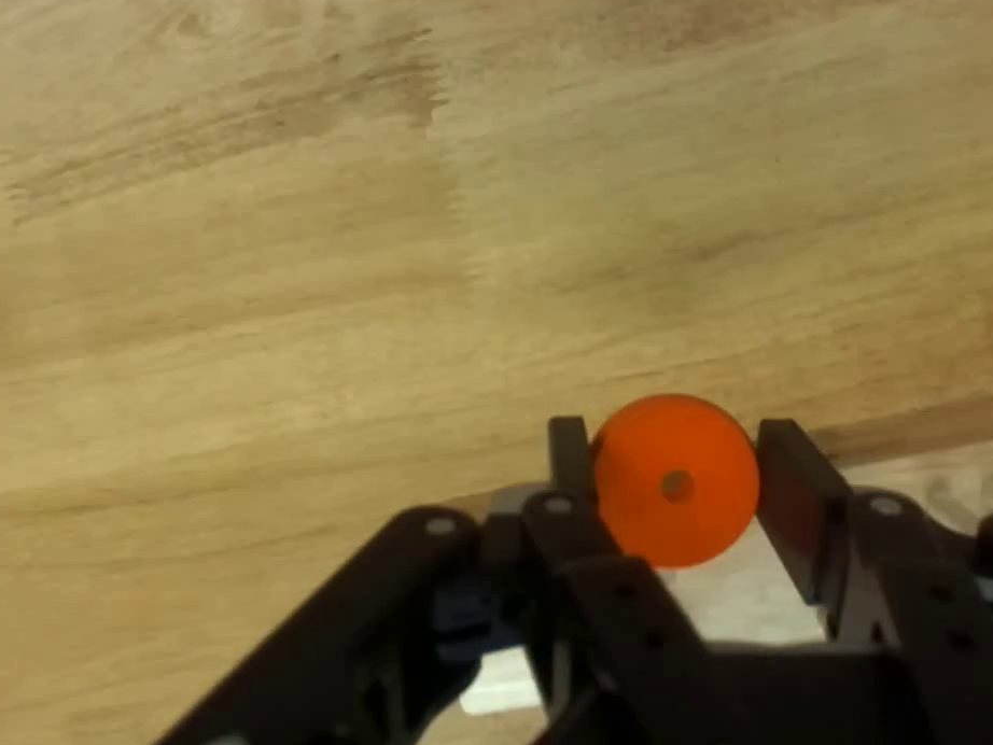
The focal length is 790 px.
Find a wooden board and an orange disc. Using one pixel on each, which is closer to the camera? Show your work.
Wooden board: at (365, 223), depth ~ 22.4 cm
Orange disc: at (676, 474), depth ~ 16.5 cm
Compare the depths: 16.5 < 22.4
Closer: orange disc
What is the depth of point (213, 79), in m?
0.22
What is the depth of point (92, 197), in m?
0.23
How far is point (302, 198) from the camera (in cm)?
22.5
